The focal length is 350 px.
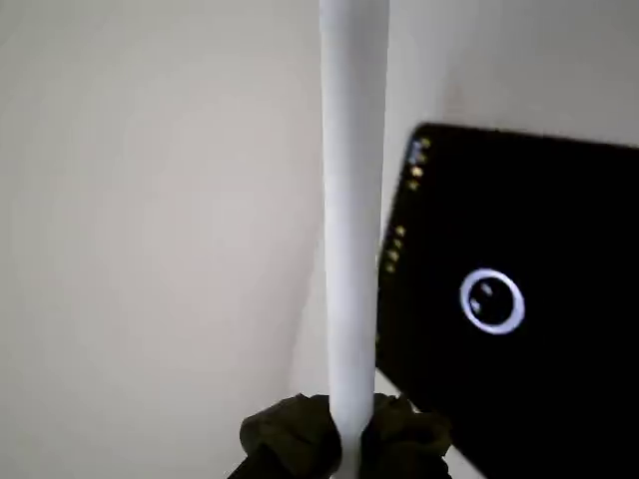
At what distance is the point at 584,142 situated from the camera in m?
0.177

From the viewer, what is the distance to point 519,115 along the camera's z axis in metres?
0.203

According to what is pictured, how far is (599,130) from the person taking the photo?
171 mm

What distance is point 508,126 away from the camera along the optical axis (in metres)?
0.209

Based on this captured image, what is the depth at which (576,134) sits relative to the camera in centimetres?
18.0

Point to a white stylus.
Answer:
(351, 200)
